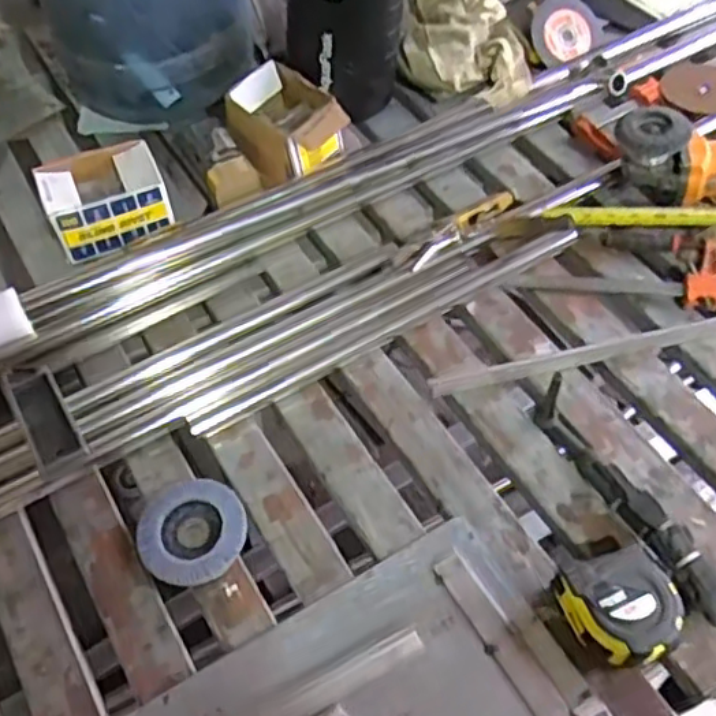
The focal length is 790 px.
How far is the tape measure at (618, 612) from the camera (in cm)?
65.4
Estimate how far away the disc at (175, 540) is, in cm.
72.2
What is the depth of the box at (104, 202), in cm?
91.5
